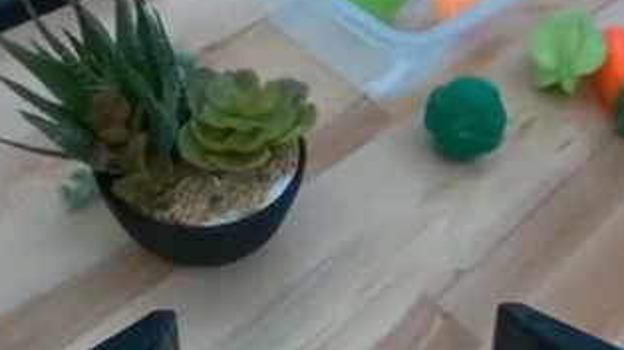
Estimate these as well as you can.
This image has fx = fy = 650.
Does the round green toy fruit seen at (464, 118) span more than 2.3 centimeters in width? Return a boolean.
true
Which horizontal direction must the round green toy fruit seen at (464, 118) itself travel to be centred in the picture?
left
